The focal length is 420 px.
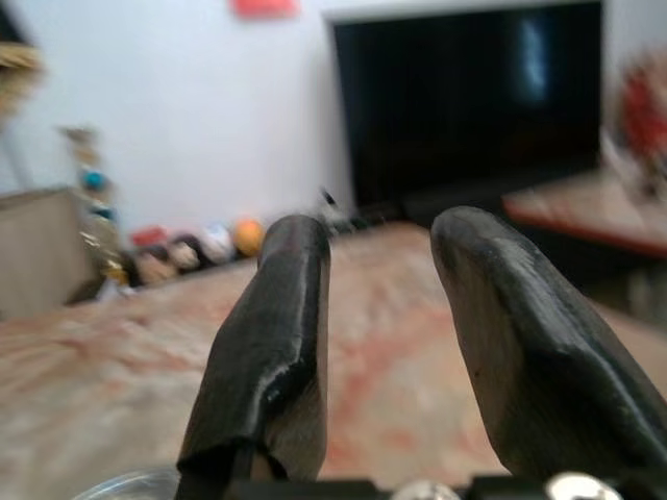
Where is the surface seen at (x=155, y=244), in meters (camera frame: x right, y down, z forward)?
(-0.520, -0.008, 1.253)

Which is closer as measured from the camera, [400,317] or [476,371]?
[476,371]

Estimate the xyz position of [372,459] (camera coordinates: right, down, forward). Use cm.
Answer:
(3.3, 15.8, 30.7)

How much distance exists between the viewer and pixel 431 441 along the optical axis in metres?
0.314

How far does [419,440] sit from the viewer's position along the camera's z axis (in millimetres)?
317

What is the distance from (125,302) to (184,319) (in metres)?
0.225

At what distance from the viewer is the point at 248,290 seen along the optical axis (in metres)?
0.072

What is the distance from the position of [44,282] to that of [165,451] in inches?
32.20

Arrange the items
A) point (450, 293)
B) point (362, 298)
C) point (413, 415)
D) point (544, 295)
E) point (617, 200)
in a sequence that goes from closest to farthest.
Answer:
1. point (544, 295)
2. point (450, 293)
3. point (413, 415)
4. point (362, 298)
5. point (617, 200)

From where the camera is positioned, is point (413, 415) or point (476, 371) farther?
point (413, 415)

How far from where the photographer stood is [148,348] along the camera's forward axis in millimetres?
539

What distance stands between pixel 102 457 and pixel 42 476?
0.046 meters

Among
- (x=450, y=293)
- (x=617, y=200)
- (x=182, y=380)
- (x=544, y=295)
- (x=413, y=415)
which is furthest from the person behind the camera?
(x=617, y=200)

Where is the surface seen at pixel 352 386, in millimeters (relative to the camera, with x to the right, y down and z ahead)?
(23, 133, 395)

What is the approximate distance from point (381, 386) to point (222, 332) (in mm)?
348

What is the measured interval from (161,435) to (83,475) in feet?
0.203

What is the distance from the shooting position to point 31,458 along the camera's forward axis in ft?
1.219

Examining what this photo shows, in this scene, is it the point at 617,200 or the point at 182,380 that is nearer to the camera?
the point at 182,380

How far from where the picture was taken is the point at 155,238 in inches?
48.95

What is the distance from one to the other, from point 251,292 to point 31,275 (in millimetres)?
1071

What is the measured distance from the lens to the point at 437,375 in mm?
388

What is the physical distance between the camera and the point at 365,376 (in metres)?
0.407

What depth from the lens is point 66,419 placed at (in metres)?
0.421
